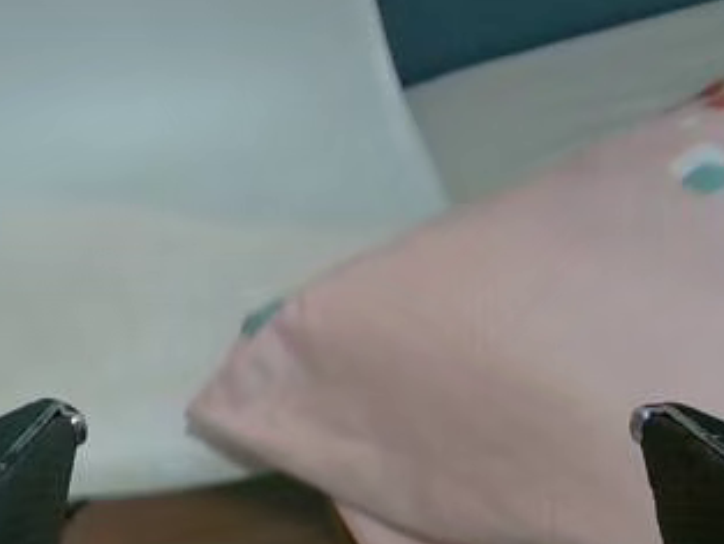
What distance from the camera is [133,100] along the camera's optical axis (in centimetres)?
81.7

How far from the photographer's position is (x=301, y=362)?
1.785ft

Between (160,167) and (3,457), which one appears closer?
(3,457)

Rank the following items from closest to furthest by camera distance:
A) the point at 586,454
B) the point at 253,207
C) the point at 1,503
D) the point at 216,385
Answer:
1. the point at 1,503
2. the point at 586,454
3. the point at 216,385
4. the point at 253,207

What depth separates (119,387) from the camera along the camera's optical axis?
25.11 inches

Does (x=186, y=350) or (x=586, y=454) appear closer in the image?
(x=586, y=454)

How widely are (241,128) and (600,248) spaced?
40.6 centimetres

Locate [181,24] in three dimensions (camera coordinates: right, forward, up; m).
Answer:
(-0.154, 0.808, 0.211)

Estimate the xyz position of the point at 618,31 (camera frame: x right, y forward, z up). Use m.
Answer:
(0.268, 1.027, 0.253)

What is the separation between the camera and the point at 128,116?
81.6cm

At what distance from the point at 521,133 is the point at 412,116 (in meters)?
0.115

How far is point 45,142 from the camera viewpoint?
803 mm

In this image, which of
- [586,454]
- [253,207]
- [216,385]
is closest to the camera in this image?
[586,454]

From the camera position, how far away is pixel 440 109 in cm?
93.6

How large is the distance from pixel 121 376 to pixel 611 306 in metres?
0.338

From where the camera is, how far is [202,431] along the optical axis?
0.590 meters

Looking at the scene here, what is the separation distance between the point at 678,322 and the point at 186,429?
0.311 metres

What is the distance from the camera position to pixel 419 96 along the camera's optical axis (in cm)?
95.5

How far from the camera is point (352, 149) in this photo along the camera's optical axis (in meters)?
0.827

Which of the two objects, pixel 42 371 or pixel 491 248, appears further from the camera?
pixel 42 371

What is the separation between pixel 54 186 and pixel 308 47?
0.816 ft

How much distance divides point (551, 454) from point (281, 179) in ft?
1.390

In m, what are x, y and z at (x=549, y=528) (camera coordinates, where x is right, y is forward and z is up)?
(0.089, 0.458, -0.123)
